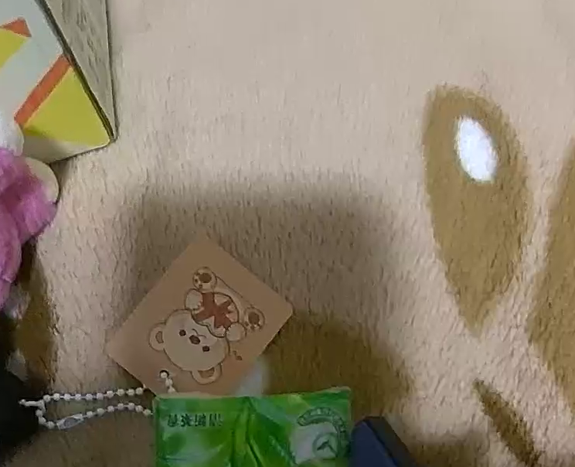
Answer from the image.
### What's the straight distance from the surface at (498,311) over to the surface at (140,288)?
It comes to 12.4 cm.

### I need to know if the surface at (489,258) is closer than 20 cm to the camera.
Yes.

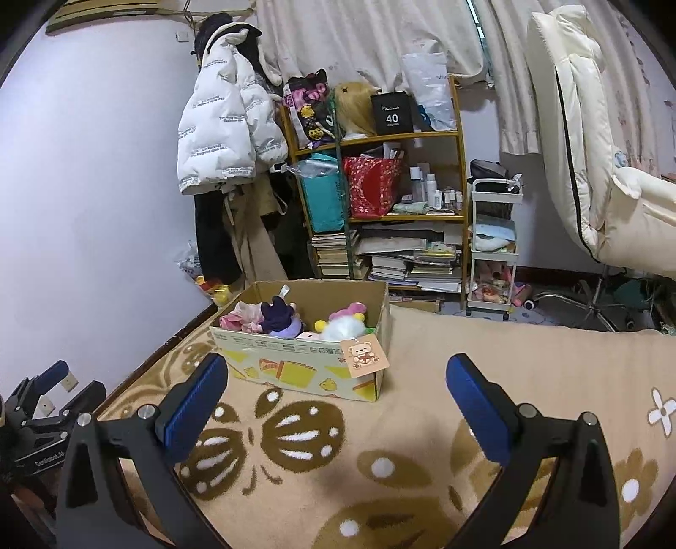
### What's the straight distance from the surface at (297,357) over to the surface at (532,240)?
It comes to 129.0 cm.

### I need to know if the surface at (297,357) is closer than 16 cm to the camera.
No.

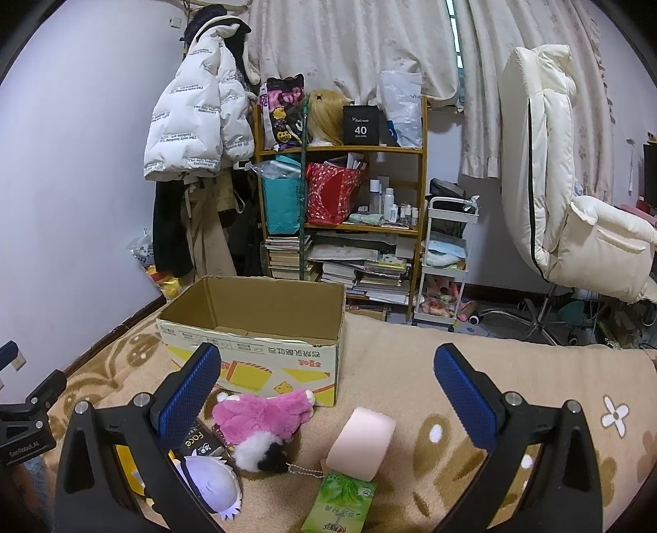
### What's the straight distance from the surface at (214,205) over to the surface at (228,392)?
It comes to 93.8 cm.

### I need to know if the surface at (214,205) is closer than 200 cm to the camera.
Yes.

